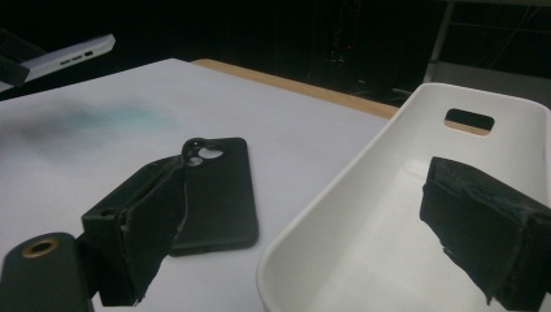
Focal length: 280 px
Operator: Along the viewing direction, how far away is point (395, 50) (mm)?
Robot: 1605 mm
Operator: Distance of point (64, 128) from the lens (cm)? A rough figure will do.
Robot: 39 cm
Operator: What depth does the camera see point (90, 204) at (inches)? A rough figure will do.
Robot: 11 in
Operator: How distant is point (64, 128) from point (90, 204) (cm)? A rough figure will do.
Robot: 19 cm
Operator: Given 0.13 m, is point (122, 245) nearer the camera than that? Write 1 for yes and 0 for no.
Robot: 1
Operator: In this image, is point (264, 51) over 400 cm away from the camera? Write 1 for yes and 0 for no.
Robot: 0
